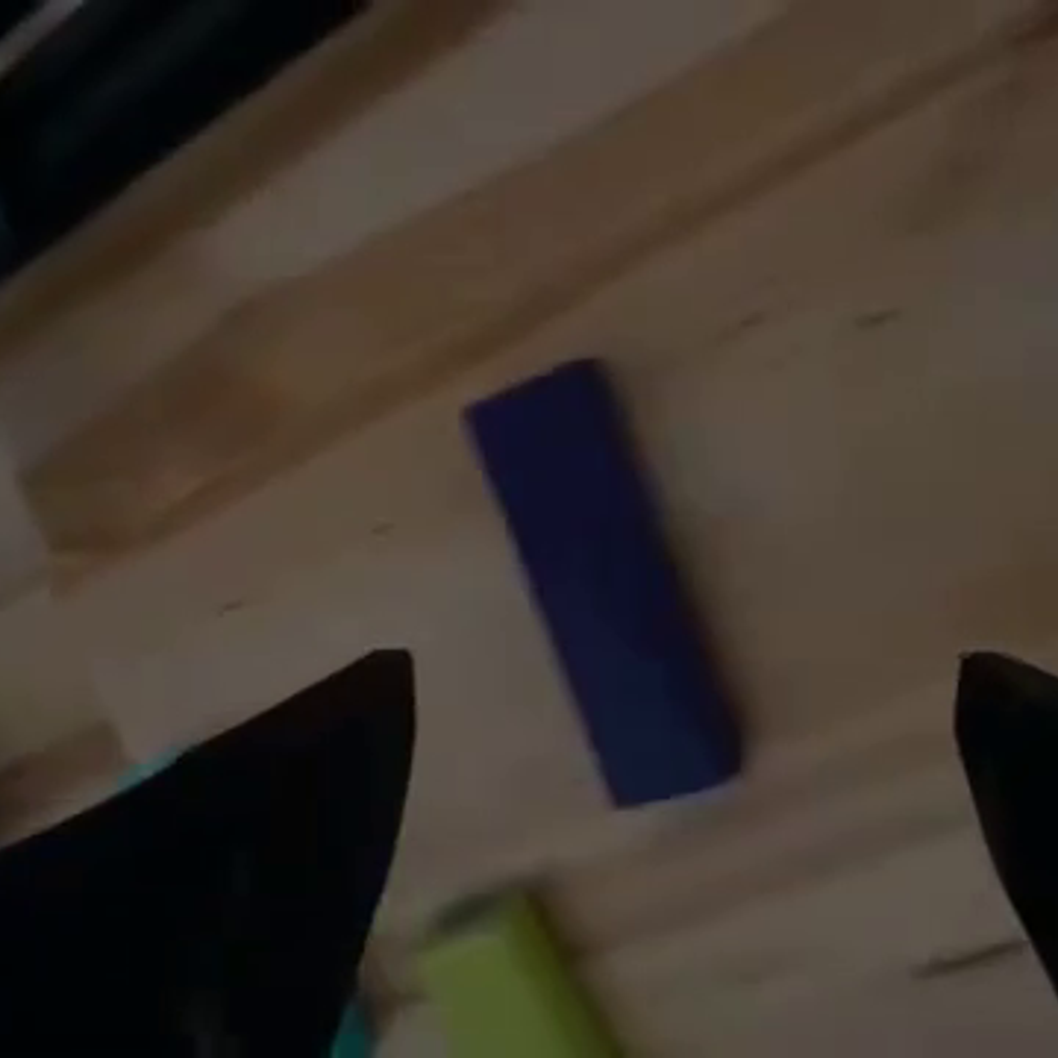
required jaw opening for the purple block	24 millimeters
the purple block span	73 millimeters
